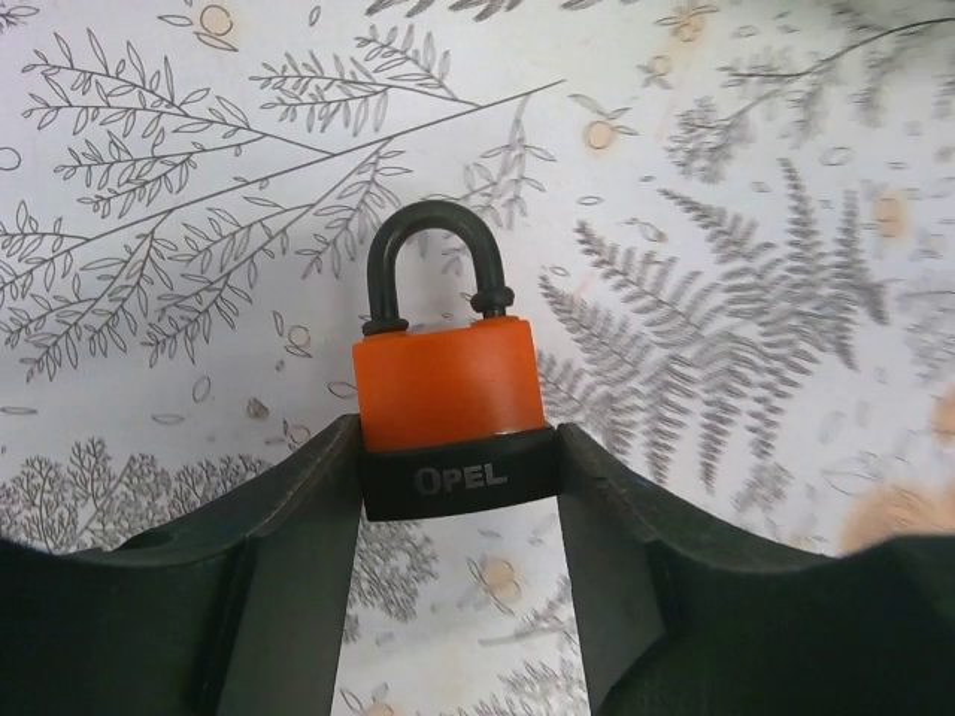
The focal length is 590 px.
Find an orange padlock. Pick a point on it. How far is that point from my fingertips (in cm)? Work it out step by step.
Where the fingertips would meet: at (460, 434), depth: about 14.9 cm
Orange padlock: at (455, 431), depth: about 13.0 cm
Forward = object depth - fingertip depth = 13.0 - 14.9 = -1.9 cm
Right of the fingertips: about -0.1 cm
Down from the fingertips: about -0.3 cm
Distance = sqrt(forward^2 + right^2 + down^2) = sqrt((-1.9)^2 + (-0.1)^2 + (-0.3)^2) = 1.9 cm
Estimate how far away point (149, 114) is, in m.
0.15
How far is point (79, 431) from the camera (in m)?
0.16
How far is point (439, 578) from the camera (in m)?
0.18
